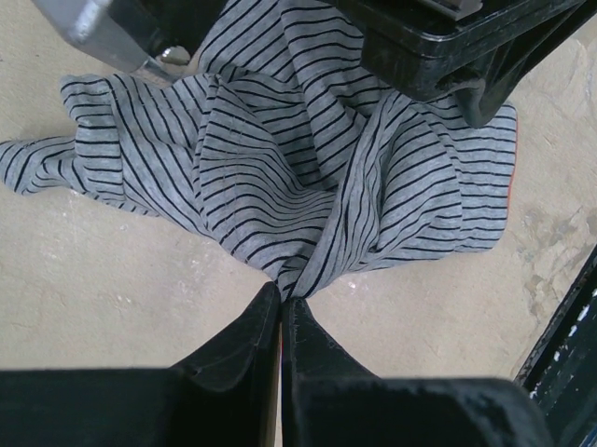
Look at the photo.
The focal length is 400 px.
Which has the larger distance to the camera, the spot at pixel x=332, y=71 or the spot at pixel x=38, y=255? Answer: spot at pixel x=38, y=255
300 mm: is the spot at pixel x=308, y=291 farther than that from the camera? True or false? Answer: false
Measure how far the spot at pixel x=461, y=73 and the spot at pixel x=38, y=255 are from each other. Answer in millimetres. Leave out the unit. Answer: 227
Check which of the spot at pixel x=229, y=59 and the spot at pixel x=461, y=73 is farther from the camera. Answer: spot at pixel x=229, y=59
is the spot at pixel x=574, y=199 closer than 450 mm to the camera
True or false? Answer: true
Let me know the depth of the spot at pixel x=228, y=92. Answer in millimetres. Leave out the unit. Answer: 185
